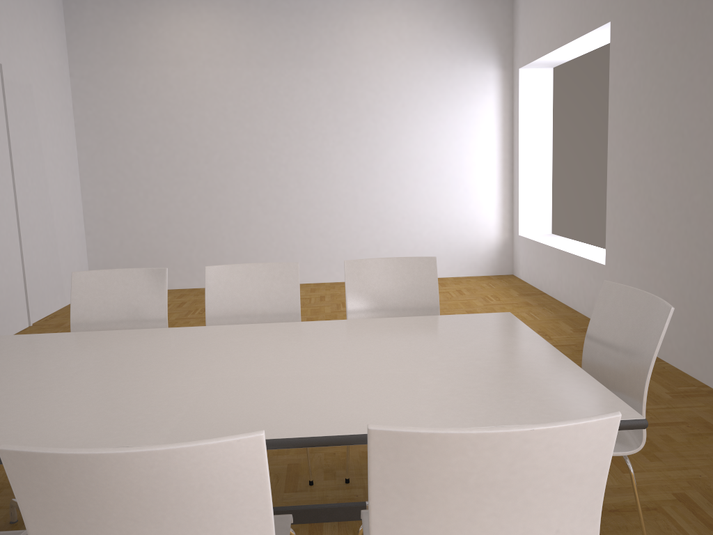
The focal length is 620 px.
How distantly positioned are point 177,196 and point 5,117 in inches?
83.7

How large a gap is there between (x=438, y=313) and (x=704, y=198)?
1903mm

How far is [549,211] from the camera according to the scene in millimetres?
7384

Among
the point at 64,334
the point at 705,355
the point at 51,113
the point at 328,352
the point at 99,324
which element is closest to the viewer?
the point at 328,352

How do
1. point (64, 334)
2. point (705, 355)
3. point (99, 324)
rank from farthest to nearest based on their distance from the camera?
point (705, 355) > point (99, 324) > point (64, 334)

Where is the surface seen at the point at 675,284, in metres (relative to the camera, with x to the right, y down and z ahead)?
(2.11, 0.20, 4.08)

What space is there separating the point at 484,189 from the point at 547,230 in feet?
2.92

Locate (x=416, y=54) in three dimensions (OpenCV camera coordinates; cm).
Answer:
(70, -236, 728)

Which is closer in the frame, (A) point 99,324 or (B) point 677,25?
(A) point 99,324

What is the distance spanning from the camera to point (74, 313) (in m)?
3.05

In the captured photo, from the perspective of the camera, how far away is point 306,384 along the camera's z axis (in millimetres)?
1950

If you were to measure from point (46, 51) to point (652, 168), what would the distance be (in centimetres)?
601

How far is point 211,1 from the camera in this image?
7086 mm

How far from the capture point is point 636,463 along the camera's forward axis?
2842 millimetres

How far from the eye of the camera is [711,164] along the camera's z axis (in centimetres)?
365

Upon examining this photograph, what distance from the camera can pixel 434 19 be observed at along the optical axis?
7.23 m

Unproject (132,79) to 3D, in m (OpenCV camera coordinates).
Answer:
(-2.60, -2.04, 7.16)

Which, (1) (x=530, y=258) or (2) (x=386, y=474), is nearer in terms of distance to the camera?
(2) (x=386, y=474)

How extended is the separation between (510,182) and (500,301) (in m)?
1.94

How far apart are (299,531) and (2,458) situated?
154cm

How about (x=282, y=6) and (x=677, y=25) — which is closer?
(x=677, y=25)

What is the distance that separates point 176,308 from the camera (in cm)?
643

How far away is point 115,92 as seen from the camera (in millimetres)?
7175
